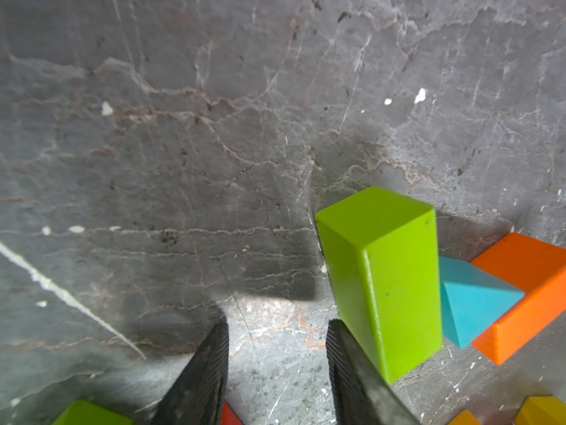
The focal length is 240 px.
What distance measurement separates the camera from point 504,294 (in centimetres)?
9.9

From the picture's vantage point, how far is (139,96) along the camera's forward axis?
0.209ft

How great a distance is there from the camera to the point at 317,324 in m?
0.109

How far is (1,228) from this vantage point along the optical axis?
6.2cm

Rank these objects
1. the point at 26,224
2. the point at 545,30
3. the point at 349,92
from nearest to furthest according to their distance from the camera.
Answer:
1. the point at 26,224
2. the point at 349,92
3. the point at 545,30

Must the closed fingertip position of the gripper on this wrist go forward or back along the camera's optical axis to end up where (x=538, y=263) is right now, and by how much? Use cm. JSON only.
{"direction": "forward", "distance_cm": 2.0}

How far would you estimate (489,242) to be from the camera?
5.38 inches

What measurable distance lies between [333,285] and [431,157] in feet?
0.220

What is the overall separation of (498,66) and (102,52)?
14.8cm

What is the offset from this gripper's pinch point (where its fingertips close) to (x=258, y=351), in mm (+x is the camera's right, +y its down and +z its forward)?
(-9, 7, 6)

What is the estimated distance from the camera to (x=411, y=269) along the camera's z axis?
7.5 cm

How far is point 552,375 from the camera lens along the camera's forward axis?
0.753 feet

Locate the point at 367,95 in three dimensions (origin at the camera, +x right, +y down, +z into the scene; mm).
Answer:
(31, -40, 86)

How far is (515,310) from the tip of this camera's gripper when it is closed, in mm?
104

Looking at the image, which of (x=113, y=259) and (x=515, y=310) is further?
(x=515, y=310)

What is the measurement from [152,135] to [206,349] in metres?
0.066

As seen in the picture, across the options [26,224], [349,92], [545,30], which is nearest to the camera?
[26,224]

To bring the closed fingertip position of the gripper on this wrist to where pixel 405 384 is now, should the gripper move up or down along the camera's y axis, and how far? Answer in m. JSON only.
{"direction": "down", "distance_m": 0.049}

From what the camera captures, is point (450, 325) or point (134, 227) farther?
point (450, 325)

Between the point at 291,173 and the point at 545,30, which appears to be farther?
the point at 545,30

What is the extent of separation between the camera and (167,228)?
7.6 centimetres

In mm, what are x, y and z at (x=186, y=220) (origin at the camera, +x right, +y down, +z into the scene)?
(-32, 2, 77)

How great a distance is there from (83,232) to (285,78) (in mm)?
75

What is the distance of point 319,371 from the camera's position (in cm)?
11.9

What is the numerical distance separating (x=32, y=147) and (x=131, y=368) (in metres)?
0.073

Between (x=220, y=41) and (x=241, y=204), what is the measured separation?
0.150 feet

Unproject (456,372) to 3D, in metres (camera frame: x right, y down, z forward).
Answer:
(0.117, 0.100, 0.166)
